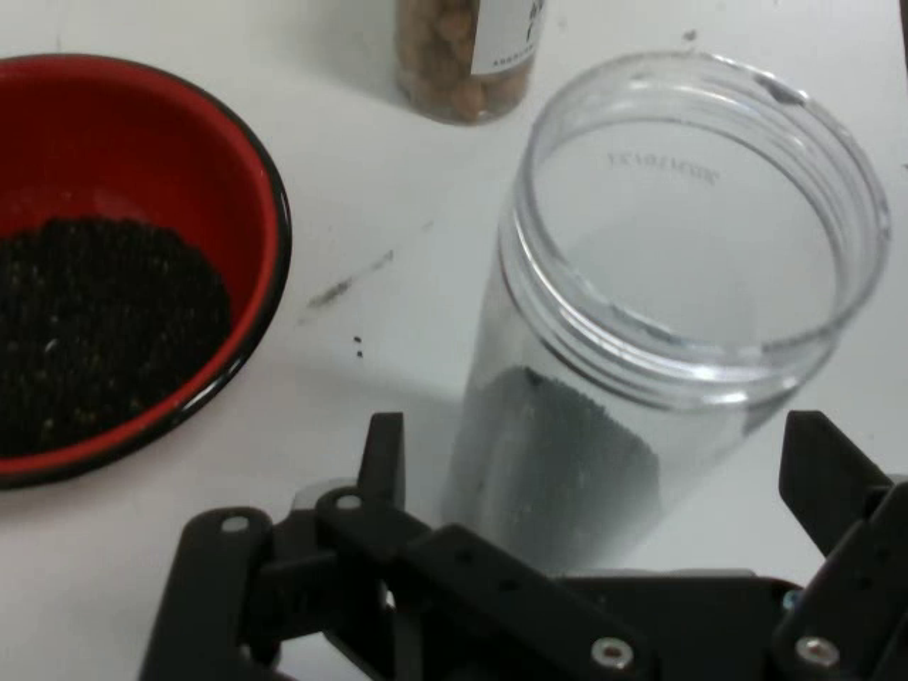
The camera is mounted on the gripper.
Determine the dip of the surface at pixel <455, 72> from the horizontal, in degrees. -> 89°
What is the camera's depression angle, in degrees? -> 62°
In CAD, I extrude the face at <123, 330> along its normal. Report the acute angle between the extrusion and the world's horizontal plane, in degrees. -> 71°
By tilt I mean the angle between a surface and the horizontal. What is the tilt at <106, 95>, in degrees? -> 70°
